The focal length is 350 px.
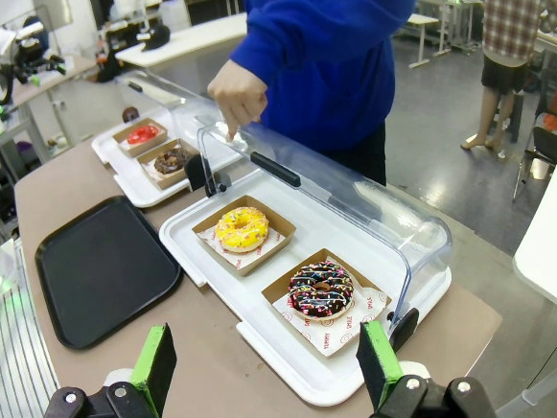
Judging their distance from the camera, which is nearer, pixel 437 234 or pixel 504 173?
pixel 437 234

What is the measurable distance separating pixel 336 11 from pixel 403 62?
3.808 m

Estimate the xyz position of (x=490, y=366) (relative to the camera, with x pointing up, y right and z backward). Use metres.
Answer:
(-0.614, 0.831, -1.079)

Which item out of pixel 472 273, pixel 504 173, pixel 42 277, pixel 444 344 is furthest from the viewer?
pixel 504 173

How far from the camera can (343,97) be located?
696 millimetres

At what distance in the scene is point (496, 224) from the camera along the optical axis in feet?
5.448

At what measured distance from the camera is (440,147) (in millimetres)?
2279

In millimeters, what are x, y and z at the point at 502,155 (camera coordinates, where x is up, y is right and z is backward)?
(395, 1594, -2091)

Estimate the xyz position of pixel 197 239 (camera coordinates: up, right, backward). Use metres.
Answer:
(-0.055, -0.149, -0.621)

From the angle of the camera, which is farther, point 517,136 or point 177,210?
point 517,136

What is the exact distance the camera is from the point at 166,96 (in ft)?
2.231

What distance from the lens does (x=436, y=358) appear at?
0.413 metres

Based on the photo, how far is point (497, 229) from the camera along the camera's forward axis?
163.8 centimetres

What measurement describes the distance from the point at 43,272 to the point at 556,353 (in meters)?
1.788

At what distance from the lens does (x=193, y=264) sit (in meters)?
0.554

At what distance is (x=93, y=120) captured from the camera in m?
2.984

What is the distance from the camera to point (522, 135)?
2318 millimetres

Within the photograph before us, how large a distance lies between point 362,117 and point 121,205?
57.9 cm

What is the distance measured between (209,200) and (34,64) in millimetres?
2585

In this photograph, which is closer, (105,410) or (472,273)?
(105,410)

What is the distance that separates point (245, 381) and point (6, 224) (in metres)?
2.304

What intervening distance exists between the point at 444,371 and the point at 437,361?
0.018 m

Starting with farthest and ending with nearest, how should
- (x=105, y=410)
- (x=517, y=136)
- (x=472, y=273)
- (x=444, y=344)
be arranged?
1. (x=517, y=136)
2. (x=472, y=273)
3. (x=444, y=344)
4. (x=105, y=410)
